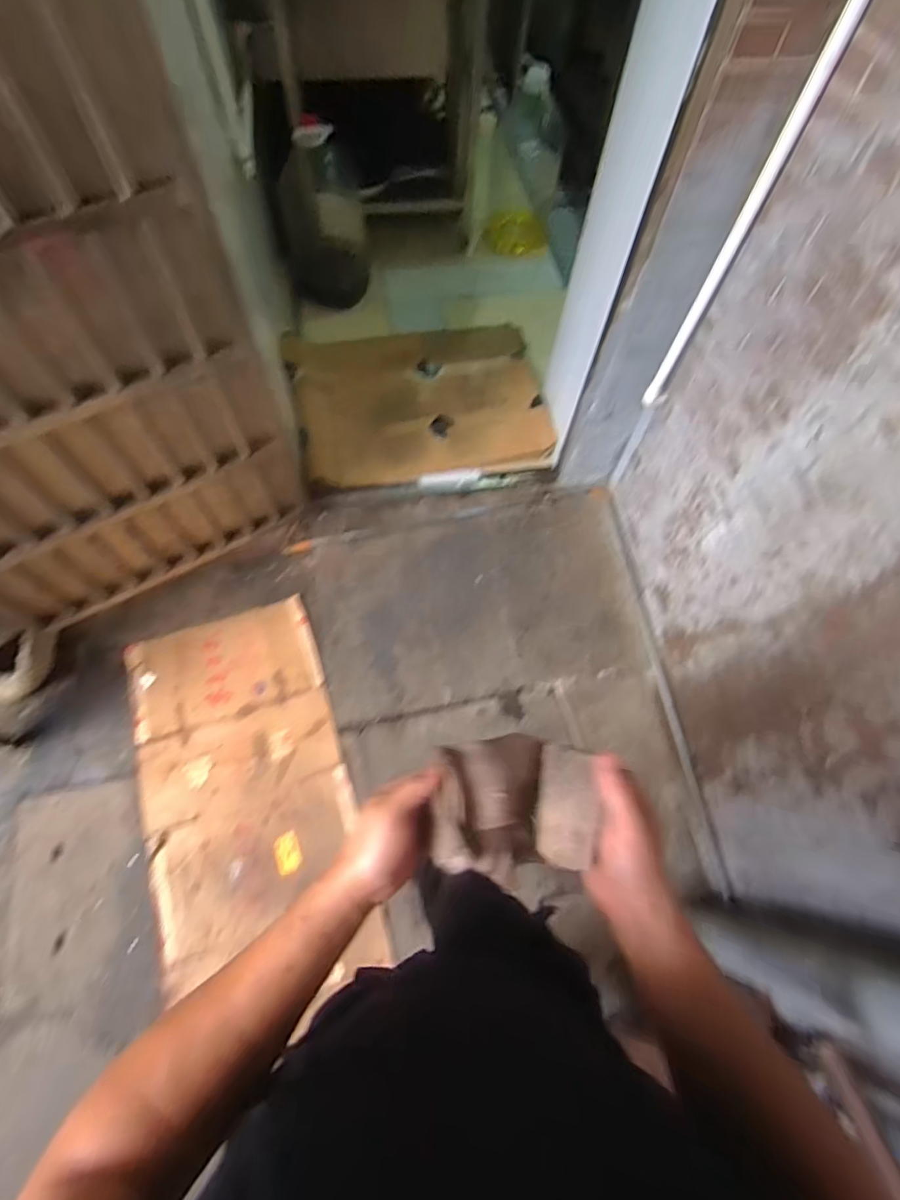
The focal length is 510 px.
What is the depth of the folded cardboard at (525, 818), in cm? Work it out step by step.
Endpoints: (432, 808), (599, 808)
Actual size ~ 15.5 cm
Size in pixels = 599 - 432 = 167 px
Depth = focal length * actual size / size in pixels = 510 * 15.5 / 167 = 47.3 cm
